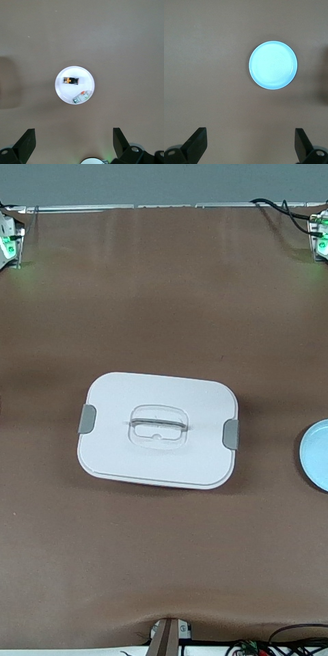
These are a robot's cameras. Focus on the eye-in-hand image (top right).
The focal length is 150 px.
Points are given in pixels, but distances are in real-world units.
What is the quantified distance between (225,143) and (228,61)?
343 mm

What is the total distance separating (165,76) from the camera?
618mm

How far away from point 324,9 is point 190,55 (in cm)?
54.6

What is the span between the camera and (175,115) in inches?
25.20

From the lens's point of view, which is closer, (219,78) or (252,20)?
(252,20)

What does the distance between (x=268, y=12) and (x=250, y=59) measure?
0.189m

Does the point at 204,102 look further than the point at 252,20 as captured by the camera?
Yes

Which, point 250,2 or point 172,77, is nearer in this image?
point 250,2

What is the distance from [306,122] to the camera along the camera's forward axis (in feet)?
2.003

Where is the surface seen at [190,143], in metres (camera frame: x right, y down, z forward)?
(-0.044, 0.049, 0.122)

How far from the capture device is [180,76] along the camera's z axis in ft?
2.017

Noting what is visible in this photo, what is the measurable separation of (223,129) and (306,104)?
362mm

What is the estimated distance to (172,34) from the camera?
1.945ft

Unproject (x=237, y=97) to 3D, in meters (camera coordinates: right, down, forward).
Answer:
(-0.033, 0.064, 0.614)

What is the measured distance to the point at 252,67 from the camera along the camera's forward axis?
1.914 ft

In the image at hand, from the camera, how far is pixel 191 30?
0.586 meters

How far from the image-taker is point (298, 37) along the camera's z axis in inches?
22.17

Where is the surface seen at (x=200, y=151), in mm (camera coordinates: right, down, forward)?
(-41, 62, 139)

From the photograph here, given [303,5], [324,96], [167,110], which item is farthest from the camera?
[167,110]

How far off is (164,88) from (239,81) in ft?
0.990

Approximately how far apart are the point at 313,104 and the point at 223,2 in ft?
1.743

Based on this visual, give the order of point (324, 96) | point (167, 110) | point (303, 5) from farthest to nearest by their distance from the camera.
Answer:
point (167, 110), point (324, 96), point (303, 5)

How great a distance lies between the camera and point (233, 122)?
0.630 metres
